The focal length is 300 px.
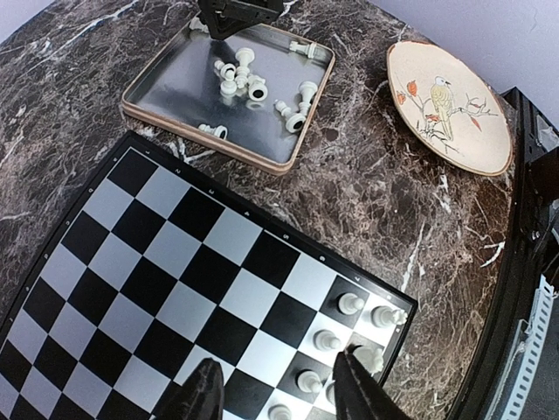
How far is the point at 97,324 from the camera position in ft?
0.580

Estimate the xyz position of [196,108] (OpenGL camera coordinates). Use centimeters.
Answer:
(-7.0, 9.4, -26.0)

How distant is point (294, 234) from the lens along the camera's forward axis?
0.222 metres

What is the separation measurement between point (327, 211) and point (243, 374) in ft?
0.477

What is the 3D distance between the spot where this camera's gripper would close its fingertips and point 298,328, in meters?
0.112

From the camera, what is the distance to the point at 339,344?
17.8cm

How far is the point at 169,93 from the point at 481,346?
0.400 m

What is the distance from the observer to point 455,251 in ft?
0.849

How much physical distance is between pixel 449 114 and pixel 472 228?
0.139 meters

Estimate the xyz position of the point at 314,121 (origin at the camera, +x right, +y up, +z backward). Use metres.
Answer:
(0.041, 0.086, -0.278)

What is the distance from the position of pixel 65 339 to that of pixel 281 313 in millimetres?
161

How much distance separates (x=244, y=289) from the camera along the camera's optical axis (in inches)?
7.99

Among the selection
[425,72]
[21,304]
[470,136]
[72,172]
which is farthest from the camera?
[425,72]

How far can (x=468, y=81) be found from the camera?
0.329 metres

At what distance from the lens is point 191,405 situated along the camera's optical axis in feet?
0.204

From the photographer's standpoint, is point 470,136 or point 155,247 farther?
point 470,136

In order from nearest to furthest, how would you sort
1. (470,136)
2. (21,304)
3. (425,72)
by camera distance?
(21,304)
(470,136)
(425,72)

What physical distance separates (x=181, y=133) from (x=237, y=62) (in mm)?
108

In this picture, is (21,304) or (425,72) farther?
(425,72)

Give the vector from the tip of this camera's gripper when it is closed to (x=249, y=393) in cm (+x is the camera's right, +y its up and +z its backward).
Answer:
(-1.8, -7.0, -8.7)

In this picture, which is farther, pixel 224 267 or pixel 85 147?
pixel 85 147

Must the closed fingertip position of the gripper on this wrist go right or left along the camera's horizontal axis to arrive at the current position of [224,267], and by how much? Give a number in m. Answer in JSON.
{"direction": "left", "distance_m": 0.036}

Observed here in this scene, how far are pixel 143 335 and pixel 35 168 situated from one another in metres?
0.187

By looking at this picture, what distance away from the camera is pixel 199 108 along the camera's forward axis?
0.856 ft

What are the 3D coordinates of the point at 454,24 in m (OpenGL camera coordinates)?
(0.314, 0.320, -0.380)

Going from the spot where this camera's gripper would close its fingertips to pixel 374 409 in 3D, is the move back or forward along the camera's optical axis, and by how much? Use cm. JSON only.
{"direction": "back", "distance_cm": 3.4}

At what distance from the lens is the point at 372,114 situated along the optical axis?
294 millimetres
